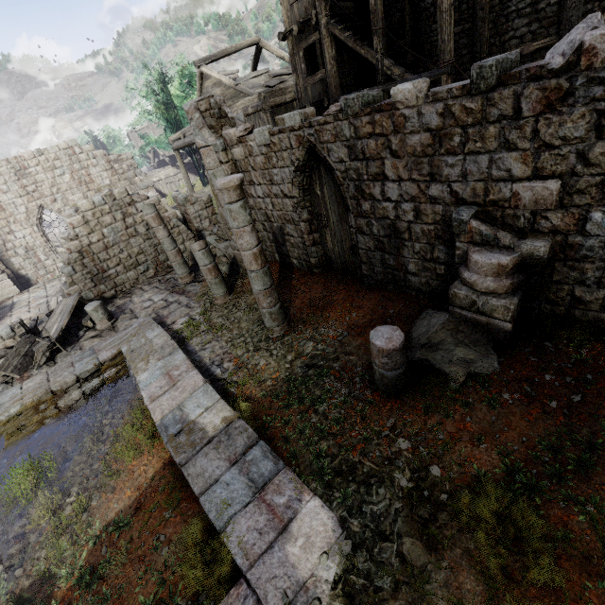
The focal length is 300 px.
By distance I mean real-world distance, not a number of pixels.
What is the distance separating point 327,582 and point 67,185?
24323 millimetres

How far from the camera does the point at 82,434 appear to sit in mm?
7176

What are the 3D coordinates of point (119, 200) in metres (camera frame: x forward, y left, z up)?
(13.15, 7.95, 4.42)

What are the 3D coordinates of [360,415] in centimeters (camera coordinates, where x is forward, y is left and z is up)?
(508, -98, -190)

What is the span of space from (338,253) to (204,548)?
23.5ft

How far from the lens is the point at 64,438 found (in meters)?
7.25

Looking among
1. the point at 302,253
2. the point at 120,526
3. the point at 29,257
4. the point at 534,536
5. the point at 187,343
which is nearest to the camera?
the point at 534,536

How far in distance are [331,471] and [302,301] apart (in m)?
4.93

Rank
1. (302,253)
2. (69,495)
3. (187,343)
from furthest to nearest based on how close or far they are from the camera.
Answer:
1. (302,253)
2. (187,343)
3. (69,495)

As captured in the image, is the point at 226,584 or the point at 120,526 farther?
the point at 120,526

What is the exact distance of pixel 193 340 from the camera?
887 centimetres

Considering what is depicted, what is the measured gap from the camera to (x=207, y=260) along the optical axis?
962 centimetres

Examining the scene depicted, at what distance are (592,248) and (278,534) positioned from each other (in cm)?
590

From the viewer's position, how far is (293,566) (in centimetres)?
367

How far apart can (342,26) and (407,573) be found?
15.2 metres

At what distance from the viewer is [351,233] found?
7.68 m

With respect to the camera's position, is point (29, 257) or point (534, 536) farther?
point (29, 257)

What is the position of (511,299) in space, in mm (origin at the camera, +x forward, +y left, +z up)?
(4773, -3304, 52)

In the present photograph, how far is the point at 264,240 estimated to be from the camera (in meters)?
11.3

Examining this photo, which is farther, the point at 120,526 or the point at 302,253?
the point at 302,253

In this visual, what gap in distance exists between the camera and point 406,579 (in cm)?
324

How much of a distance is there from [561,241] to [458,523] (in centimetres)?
419

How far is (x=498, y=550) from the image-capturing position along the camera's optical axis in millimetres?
3121
